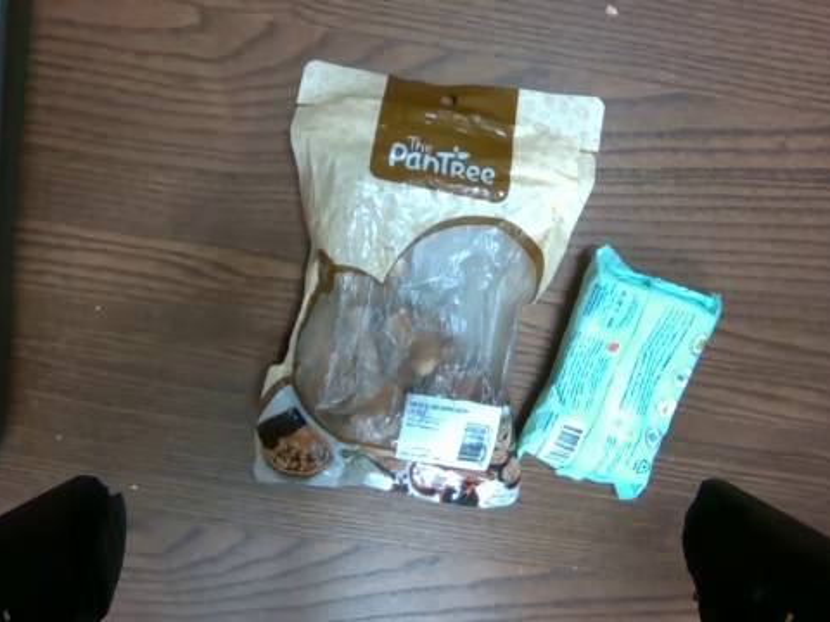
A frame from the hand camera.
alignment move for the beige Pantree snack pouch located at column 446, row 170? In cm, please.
3.0 cm right; 1.3 cm up.
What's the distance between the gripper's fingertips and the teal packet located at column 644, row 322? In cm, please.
24.1 cm.
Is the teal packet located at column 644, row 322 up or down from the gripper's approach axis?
Down.
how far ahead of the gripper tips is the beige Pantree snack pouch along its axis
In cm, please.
21.2 cm.
